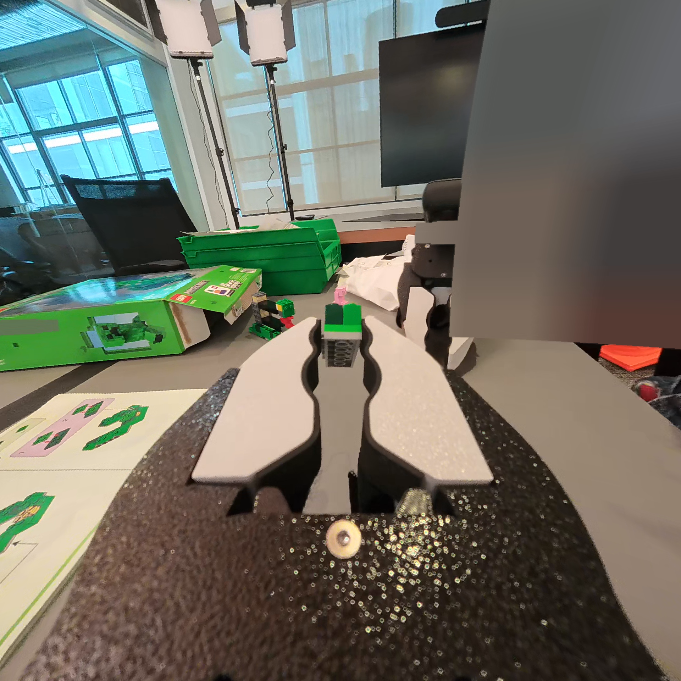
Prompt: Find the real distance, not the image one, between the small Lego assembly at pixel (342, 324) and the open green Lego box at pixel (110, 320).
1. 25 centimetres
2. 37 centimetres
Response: 2.

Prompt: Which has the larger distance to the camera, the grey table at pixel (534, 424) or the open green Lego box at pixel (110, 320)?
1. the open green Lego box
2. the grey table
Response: 1.

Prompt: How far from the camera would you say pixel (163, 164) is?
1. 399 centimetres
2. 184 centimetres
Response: 1.

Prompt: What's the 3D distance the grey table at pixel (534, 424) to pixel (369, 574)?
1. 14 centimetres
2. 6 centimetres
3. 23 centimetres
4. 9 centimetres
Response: 3.

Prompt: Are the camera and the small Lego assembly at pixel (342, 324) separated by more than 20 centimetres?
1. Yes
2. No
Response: 2.

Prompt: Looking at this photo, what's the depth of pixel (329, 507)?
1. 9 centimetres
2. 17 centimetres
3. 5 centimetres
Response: 2.

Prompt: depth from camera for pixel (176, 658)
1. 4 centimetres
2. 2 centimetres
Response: 1.

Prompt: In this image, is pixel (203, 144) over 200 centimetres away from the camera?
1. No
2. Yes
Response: 2.

